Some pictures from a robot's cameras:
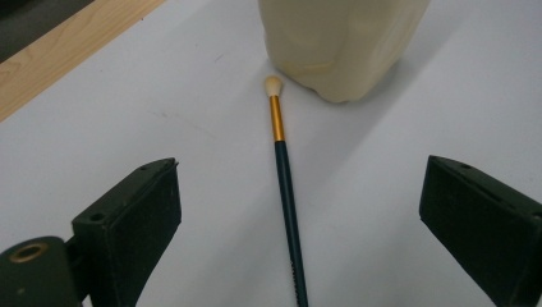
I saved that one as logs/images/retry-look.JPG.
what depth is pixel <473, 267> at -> approximately 6.7 centimeters
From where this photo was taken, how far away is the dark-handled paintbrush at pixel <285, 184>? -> approximately 16.7 centimeters
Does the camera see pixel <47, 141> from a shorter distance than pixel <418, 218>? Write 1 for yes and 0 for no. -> 0
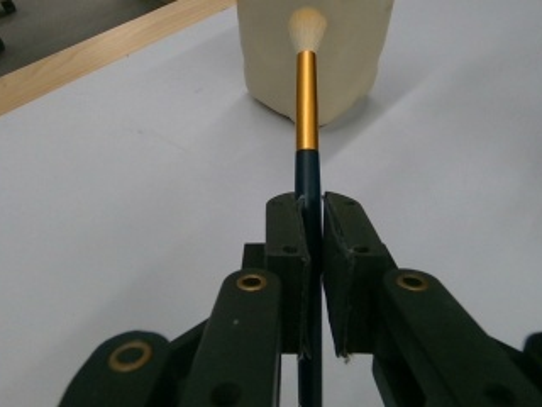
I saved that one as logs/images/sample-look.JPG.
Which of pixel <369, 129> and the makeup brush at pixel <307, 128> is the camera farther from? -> pixel <369, 129>
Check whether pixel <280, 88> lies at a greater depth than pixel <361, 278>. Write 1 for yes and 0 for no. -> 1
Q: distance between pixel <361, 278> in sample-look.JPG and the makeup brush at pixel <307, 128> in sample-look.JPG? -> approximately 5.3 centimeters
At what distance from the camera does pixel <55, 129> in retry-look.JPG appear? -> approximately 20.6 centimeters
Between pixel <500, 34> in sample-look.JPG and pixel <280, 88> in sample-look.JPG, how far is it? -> approximately 24.3 centimeters
